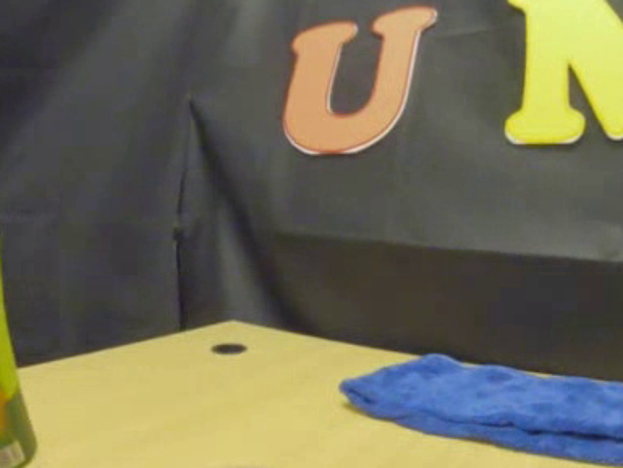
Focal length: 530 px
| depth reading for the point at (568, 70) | 25 inches |
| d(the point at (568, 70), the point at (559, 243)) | 11 inches |
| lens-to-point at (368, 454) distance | 17 inches |
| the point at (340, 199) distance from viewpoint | 35 inches |
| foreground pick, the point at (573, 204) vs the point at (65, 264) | the point at (573, 204) |
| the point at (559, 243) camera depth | 24 inches |
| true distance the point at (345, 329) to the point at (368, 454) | 17 inches |
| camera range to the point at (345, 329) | 34 inches |
